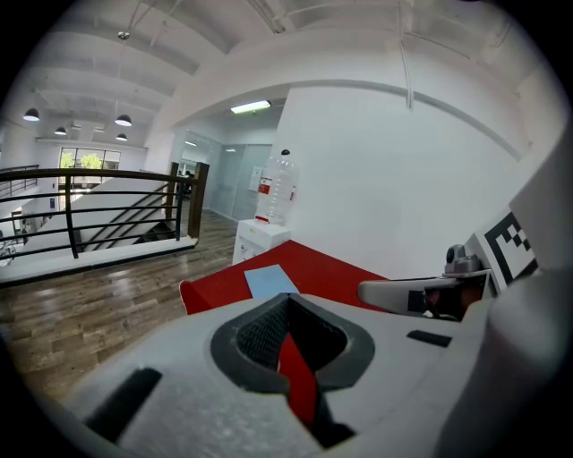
hey which is further back, pixel (175, 285) or the notebook located at (270, 280)
Answer: pixel (175, 285)
Tell me how far into the scene pixel (252, 149) sits, measured from the camera. I need it in inches. Number only.
Answer: 142.7
Is pixel (313, 276) or pixel (269, 137) the nearer one?
Answer: pixel (313, 276)
How far does the camera sit from pixel (171, 309) in inches? Number only.
Answer: 33.0
What is the distance between the camera and pixel (194, 267) in inches? Number only.
Answer: 57.8
